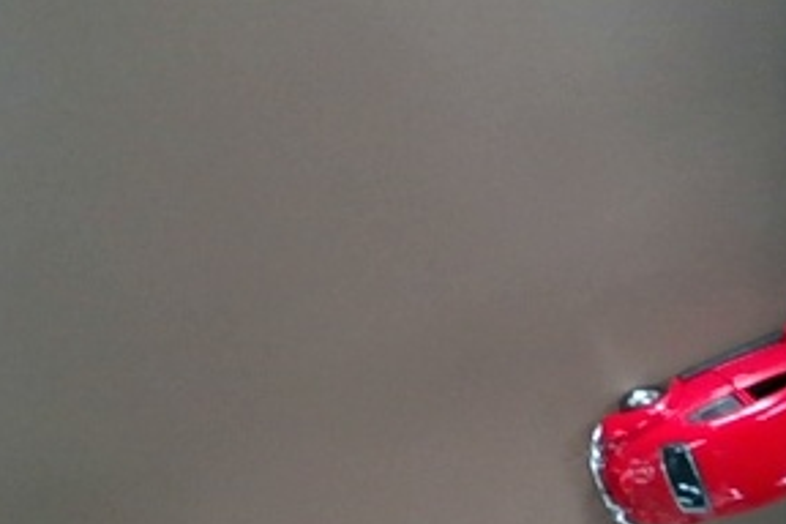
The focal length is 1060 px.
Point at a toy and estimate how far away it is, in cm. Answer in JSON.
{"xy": [757, 424], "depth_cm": 27.3}
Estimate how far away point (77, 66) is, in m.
0.263
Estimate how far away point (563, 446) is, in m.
0.291
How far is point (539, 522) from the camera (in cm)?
29.3
